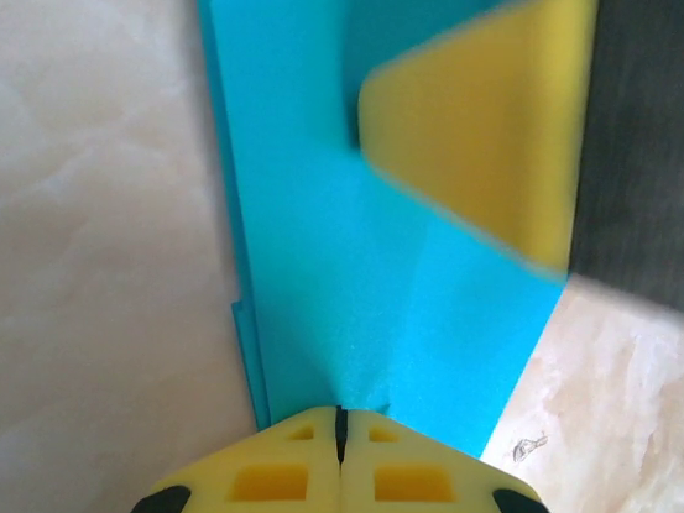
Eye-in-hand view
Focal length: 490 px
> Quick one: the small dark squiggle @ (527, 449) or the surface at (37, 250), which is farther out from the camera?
small dark squiggle @ (527, 449)
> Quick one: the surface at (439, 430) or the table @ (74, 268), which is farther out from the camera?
surface at (439, 430)
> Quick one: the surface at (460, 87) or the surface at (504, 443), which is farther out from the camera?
surface at (504, 443)
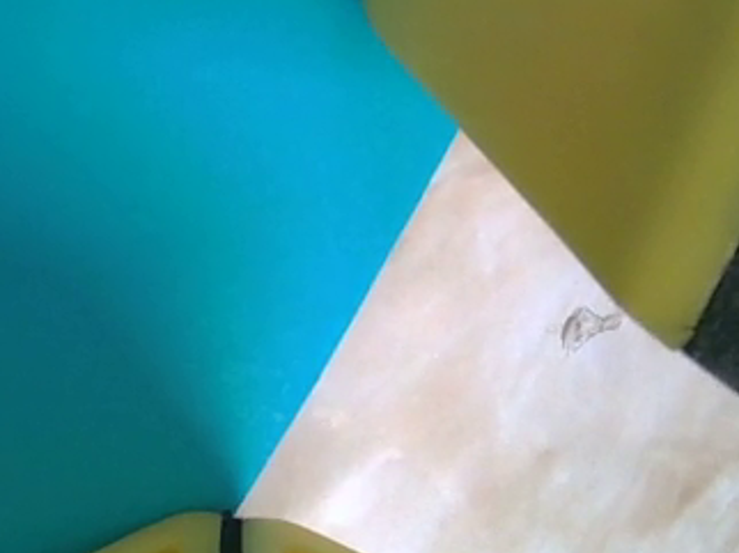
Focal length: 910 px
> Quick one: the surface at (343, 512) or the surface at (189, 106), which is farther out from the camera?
surface at (343, 512)
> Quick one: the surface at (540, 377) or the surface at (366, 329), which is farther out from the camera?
surface at (540, 377)
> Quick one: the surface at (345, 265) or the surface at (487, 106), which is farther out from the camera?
surface at (345, 265)
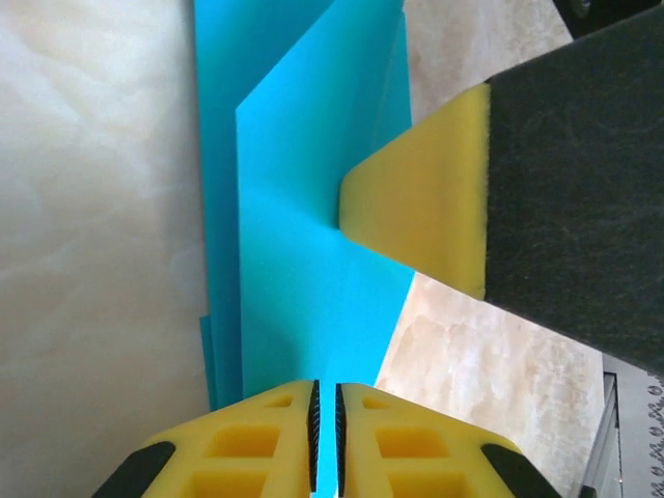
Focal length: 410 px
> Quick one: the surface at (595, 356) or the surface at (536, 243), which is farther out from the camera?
surface at (595, 356)
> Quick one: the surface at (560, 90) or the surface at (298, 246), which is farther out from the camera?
surface at (298, 246)
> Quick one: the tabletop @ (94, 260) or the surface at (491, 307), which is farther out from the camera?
surface at (491, 307)
